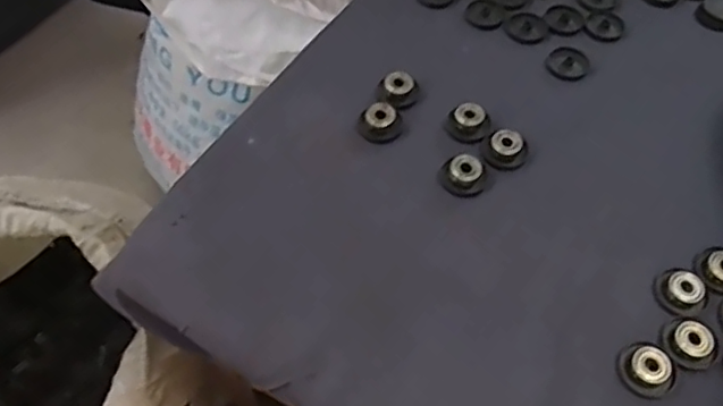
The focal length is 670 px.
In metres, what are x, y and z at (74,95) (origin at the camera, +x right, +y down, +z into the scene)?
(-0.523, -0.197, 1.269)

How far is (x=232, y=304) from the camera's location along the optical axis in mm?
415

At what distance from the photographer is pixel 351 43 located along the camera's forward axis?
547mm

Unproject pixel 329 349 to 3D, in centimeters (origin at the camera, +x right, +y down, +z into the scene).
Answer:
(-1.8, 8.4, 39.0)

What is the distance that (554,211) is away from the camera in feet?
1.469

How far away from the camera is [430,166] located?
474 mm

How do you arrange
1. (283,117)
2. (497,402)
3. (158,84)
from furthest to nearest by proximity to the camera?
(158,84) > (283,117) > (497,402)

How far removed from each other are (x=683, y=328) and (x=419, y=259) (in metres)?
0.163

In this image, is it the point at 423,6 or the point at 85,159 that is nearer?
the point at 423,6

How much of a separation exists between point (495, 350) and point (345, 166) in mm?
165

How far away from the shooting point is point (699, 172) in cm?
46.5

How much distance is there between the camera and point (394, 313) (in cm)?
39.9

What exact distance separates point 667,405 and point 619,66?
10.74 inches

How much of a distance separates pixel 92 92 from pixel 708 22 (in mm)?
1074

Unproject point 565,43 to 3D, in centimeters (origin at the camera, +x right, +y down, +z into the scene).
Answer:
(16.9, -13.2, 54.4)

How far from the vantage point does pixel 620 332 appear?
39.7cm

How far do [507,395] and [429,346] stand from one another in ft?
0.168

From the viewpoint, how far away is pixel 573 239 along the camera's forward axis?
434 mm

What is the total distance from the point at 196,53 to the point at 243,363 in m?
0.390

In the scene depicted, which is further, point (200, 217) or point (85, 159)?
point (85, 159)

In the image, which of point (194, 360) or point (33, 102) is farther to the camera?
point (33, 102)

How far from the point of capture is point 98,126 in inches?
49.74

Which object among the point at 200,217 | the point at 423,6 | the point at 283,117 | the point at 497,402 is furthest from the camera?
the point at 423,6
